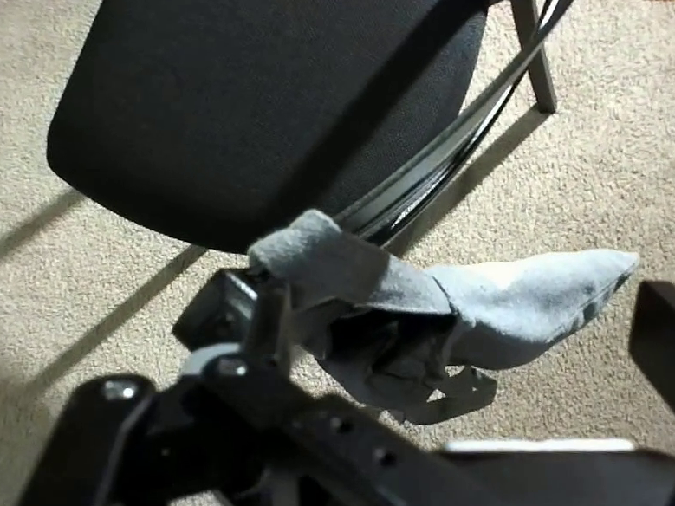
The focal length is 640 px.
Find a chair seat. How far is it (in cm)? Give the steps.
Pixel: (276, 64)
Edge pixels: (63, 94), (465, 94)
Size in pixels = 465 - 63 = 402 px
True size ≈ 43.3 cm
Distance from the camera = focal length * true size / size in pixels = 640 * 43.3 / 402 = 68.9 cm
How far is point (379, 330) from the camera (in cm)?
50.7
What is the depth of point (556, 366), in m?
1.05
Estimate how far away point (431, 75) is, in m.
0.62
